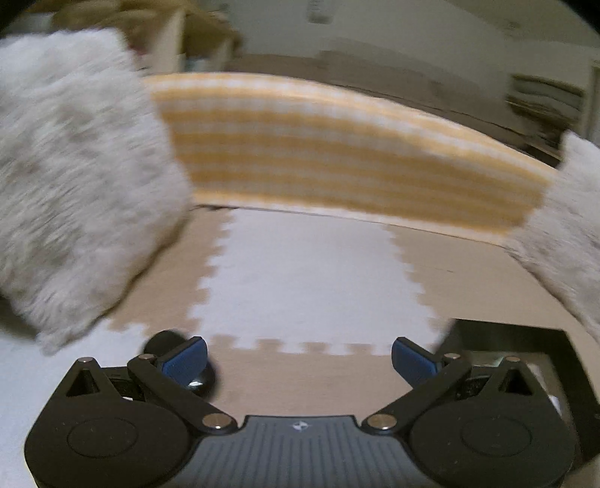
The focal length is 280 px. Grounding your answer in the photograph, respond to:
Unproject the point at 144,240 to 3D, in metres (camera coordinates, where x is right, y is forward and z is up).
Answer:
(-0.183, 0.295, 0.039)

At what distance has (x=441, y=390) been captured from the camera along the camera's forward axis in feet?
0.23

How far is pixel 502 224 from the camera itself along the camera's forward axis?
0.50m

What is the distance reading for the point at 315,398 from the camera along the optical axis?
0.23 metres

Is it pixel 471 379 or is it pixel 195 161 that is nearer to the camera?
pixel 471 379

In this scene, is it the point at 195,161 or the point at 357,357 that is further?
the point at 195,161

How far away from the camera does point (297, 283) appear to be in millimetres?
347

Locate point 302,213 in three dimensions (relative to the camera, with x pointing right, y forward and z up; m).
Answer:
(0.007, 0.499, 0.108)

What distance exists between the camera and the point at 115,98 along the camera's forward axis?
22.8 cm

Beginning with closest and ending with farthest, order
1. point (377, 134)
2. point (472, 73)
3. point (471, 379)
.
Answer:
point (471, 379) < point (377, 134) < point (472, 73)

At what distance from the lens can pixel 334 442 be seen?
5.3 centimetres

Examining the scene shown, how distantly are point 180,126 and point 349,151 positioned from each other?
10.85 inches

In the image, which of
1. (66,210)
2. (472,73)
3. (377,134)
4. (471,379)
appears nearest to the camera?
(471,379)

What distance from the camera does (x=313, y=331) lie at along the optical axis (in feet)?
0.95

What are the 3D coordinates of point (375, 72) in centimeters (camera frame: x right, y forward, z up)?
(44.0, 126.0, 115.7)

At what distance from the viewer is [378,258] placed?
16.37 inches

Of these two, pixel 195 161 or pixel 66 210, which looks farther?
pixel 195 161

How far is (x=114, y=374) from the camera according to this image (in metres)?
0.08

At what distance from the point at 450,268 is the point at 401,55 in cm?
175.3

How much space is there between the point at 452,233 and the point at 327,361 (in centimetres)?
42.4

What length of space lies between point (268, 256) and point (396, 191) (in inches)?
10.31

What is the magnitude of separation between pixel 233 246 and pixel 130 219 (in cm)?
15.9

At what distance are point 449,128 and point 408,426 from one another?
497mm
